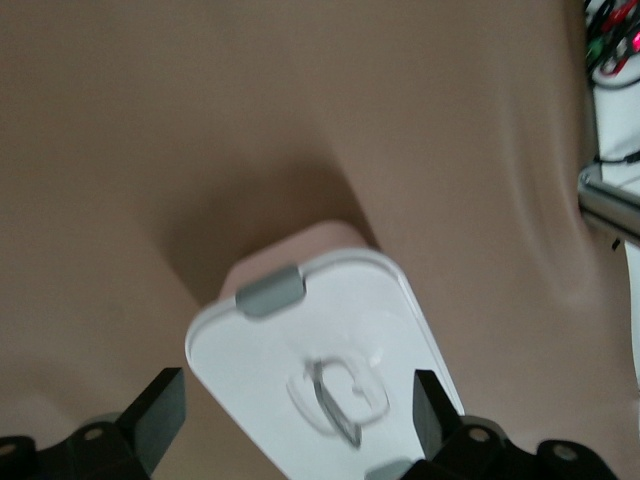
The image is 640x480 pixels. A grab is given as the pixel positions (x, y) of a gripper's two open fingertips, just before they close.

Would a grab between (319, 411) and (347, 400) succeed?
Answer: Yes

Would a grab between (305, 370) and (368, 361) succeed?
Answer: No

